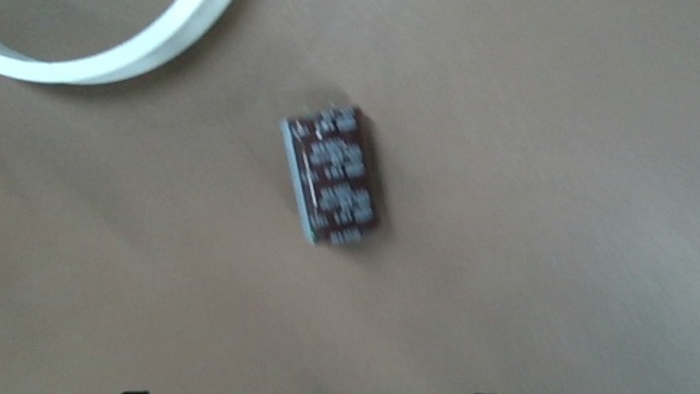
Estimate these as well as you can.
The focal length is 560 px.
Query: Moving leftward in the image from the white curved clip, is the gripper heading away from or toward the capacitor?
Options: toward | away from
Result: away from
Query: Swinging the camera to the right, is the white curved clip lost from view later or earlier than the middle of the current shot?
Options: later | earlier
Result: earlier
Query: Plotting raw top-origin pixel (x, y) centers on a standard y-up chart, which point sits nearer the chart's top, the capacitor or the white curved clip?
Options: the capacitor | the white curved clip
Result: the capacitor
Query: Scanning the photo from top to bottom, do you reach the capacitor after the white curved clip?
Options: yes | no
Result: yes
